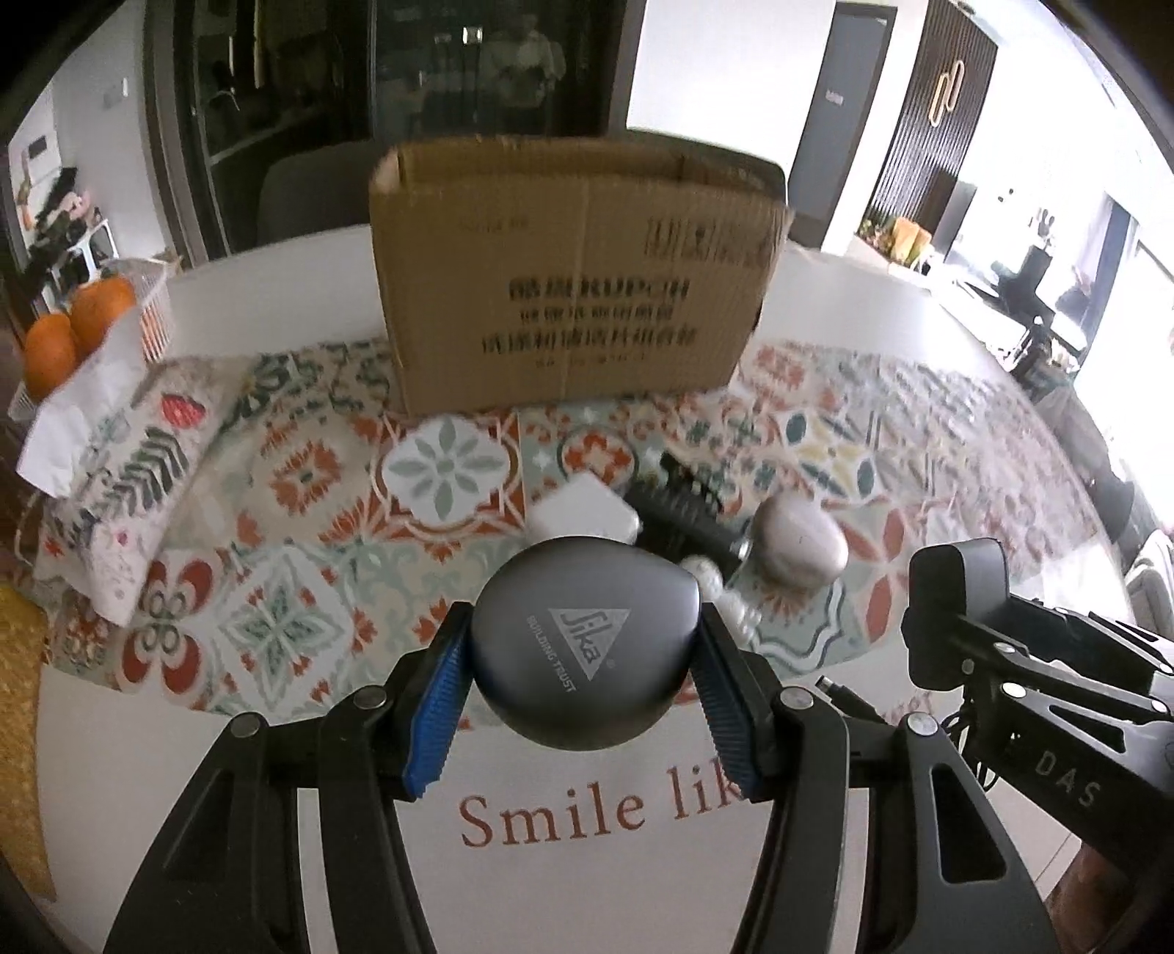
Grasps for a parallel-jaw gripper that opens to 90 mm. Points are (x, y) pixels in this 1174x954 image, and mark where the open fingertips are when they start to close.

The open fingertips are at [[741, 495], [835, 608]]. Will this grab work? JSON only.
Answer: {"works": true}

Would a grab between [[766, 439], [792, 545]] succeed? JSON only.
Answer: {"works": false, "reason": "finger_hits_object"}

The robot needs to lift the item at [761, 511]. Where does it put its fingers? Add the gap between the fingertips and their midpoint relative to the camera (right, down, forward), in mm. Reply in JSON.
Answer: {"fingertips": [[743, 506], [837, 594]], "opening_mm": 79, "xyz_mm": [123, 30, 244]}

